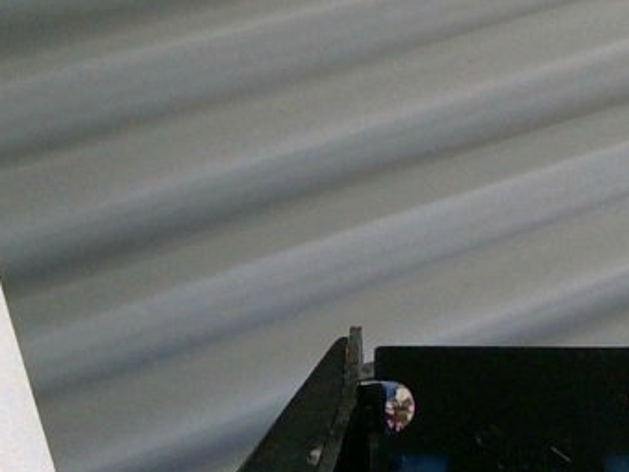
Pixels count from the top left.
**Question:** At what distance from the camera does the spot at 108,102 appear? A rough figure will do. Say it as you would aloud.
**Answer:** Ninety-two centimetres.

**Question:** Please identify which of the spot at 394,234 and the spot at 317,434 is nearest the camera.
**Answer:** The spot at 317,434.

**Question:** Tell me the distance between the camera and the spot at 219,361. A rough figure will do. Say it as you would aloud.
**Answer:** Ninety-four centimetres.

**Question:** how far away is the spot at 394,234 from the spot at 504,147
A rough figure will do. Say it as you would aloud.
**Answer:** Nineteen centimetres.

